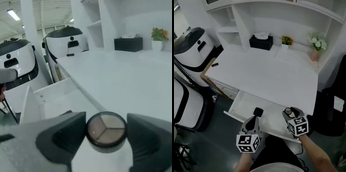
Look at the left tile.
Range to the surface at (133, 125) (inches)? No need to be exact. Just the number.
3
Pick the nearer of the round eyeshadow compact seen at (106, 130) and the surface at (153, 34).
round eyeshadow compact seen at (106, 130)
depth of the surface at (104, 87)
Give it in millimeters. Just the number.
243
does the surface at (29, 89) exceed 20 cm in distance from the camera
yes
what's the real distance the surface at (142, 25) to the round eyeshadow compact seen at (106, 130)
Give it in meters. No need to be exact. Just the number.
0.74
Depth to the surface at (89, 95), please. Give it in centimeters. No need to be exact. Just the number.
23
